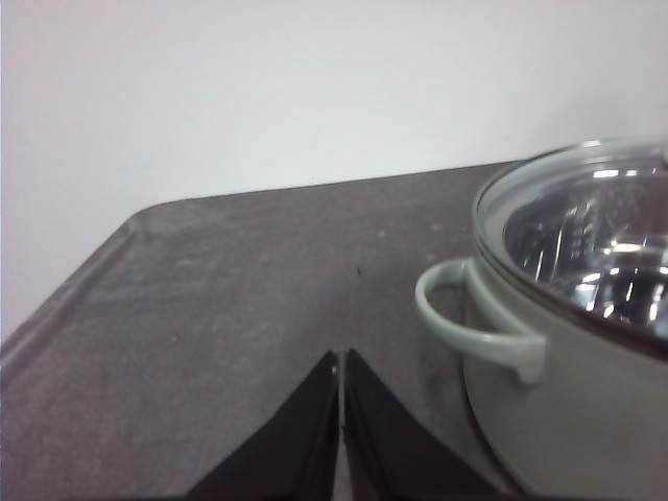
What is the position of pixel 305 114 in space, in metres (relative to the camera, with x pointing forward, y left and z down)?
(0.714, 0.063, -0.204)

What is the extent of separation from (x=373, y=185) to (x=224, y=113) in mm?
248

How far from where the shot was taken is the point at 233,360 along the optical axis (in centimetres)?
40.4

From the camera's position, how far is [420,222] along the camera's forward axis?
595mm

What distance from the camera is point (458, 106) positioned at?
709 mm

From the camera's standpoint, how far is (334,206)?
0.681 meters

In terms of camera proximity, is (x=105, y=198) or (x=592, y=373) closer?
(x=592, y=373)

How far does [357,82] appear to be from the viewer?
69.3cm

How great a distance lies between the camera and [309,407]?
0.095 metres

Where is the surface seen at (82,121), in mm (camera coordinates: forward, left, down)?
(721, 400, -194)

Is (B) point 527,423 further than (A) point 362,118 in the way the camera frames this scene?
No

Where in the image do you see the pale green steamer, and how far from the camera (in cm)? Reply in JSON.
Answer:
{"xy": [586, 346], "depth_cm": 17.7}

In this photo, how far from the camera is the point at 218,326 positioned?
452 millimetres

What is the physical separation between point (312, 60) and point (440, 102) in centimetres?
19.8

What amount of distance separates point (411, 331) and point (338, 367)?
296 millimetres

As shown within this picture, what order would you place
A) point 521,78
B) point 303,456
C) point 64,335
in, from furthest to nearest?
1. point 521,78
2. point 64,335
3. point 303,456

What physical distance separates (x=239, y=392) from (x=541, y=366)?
24.6 centimetres

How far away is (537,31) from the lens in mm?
658
